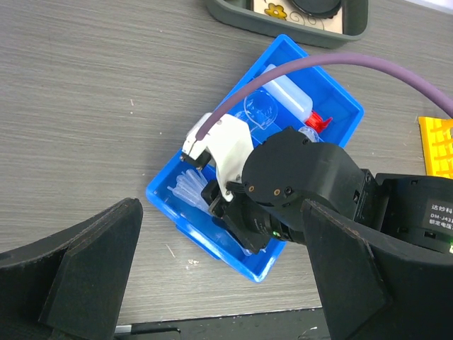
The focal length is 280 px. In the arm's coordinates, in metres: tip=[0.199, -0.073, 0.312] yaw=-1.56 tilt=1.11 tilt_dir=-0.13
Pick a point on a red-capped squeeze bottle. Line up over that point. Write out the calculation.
Red-capped squeeze bottle: at (287, 88)
Where the gripper would land: (174, 219)
Gap right in the picture ≈ 0.182 m
Gap up in the picture ≈ 0.222 m
Picture right, in the arm's axes = (cos(yaw), sin(yaw)) = (cos(-1.56), sin(-1.56)) = (0.011, -1.000)
Picture up, in the arm's axes = (-sin(yaw), cos(yaw)) = (1.000, 0.011)
Move = gap right × picture right + gap up × picture up = 0.182 × (0.011, -1.000) + 0.222 × (1.000, 0.011) = (0.224, -0.180) m
Goal = tip + move = (0.199, -0.073) + (0.224, -0.180) = (0.423, -0.253) m
Length of the move = √(0.224² + (-0.180)²) = 0.287 m
Lined up already (within 0.02 m)? 0.287 ≥ 0.02, so no
